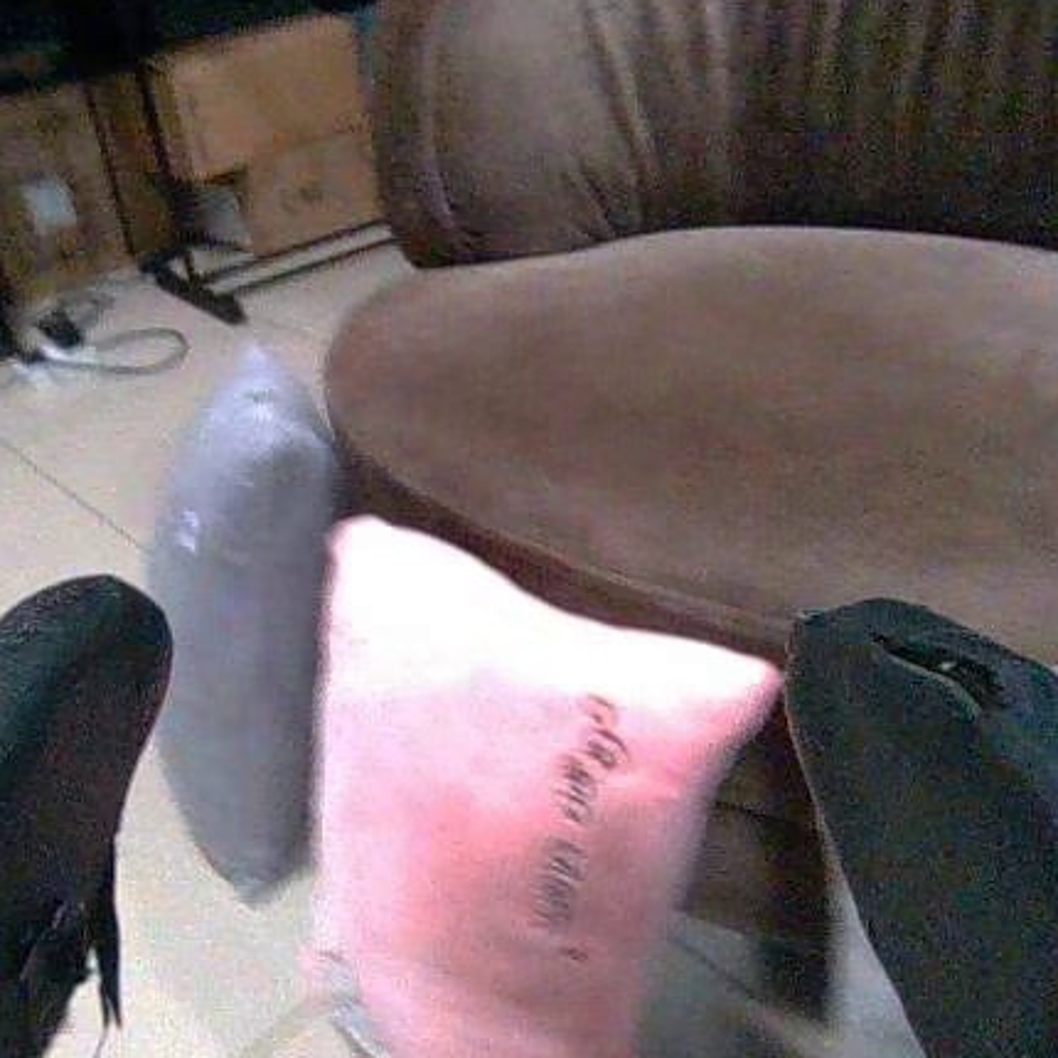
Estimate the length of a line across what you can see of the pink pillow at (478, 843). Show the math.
Real size ≈ 22.6 cm
Edge pixels: (318, 796), (677, 902)
Size in pixels = √((677 - 318)² + (902 - 796)²) = 374 px
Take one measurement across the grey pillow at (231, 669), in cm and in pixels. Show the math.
Real size ≈ 43.0 cm
Edge pixels: (213, 864), (261, 352)
Size in pixels = √((261 - 213)² + (864 - 352)²) = 514 px
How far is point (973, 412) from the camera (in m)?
0.537
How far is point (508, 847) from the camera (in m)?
0.517
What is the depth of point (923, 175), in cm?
81.8
